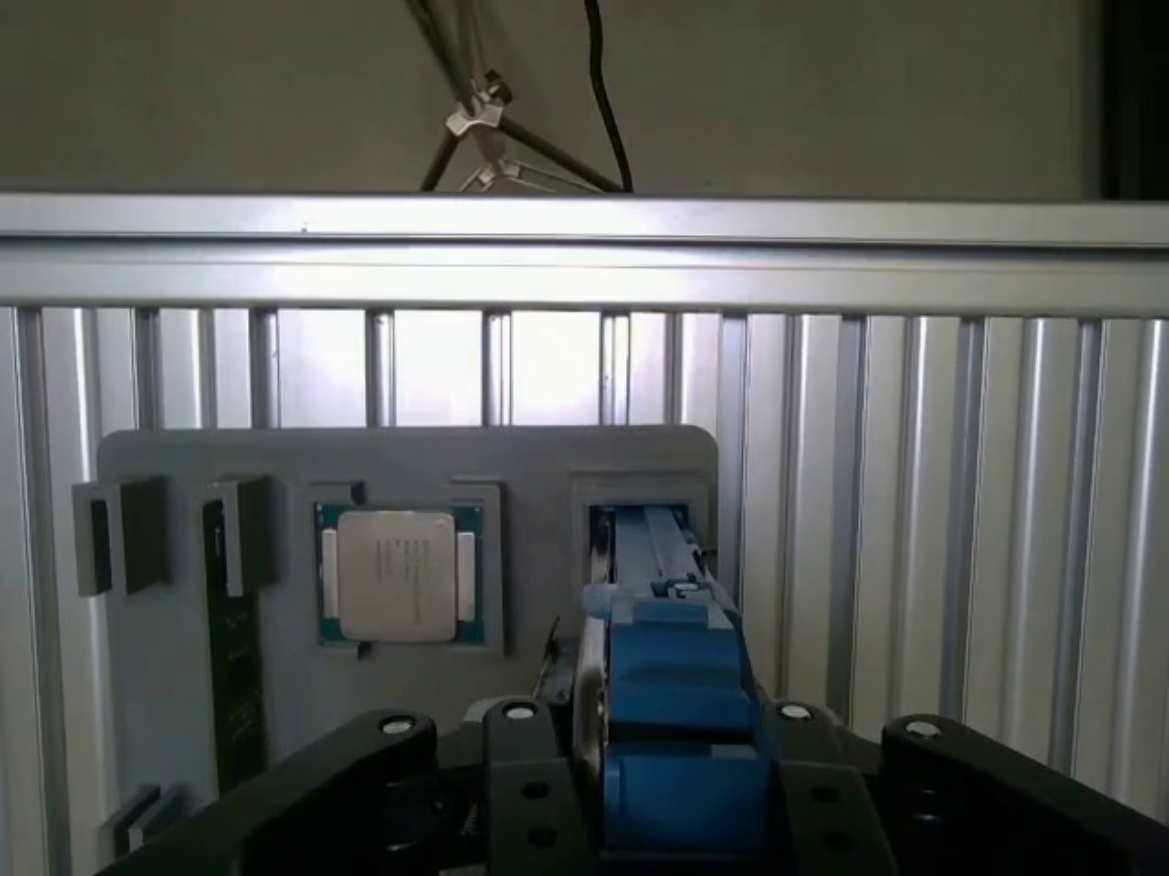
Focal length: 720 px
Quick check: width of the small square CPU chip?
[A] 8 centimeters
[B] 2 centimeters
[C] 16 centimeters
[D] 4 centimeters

[D] 4 centimeters

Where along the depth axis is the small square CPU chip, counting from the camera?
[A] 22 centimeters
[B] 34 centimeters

[A] 22 centimeters

